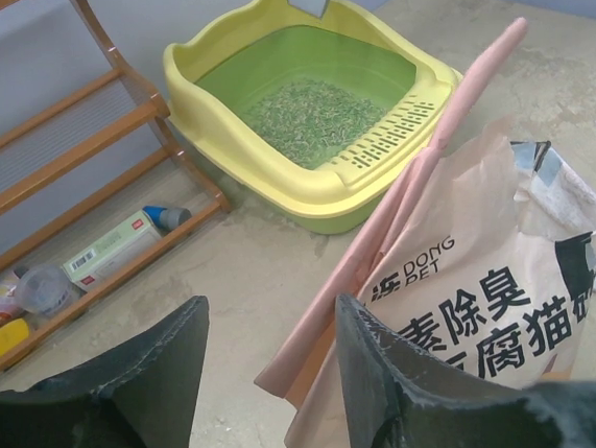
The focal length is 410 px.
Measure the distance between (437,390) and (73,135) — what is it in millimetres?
575

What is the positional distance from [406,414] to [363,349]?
0.108ft

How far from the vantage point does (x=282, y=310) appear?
0.443 metres

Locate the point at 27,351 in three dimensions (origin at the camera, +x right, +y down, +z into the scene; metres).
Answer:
(-0.321, 0.151, 0.469)

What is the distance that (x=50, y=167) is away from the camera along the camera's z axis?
423 mm

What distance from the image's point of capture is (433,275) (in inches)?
7.71

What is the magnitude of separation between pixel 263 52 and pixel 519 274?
1.844 ft

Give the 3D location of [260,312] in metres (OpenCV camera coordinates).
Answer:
(-0.042, 0.098, 0.448)

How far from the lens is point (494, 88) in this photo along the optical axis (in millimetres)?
585

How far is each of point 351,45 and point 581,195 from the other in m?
0.441

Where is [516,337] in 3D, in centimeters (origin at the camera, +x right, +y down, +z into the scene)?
(11.2, 5.8, 20.6)

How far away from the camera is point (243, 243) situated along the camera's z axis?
51.1cm

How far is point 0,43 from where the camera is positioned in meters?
0.481

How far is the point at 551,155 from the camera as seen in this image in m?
0.259

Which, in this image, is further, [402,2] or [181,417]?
[402,2]

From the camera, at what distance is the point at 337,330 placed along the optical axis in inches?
5.15

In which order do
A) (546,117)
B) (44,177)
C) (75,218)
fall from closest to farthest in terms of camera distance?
(44,177), (546,117), (75,218)

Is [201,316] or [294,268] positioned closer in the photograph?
[201,316]

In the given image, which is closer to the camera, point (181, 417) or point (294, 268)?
point (181, 417)

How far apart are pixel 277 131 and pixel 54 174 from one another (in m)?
0.313

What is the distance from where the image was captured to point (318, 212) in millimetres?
408

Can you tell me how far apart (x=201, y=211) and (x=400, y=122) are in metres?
0.262

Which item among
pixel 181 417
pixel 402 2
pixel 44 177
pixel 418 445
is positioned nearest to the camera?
pixel 418 445
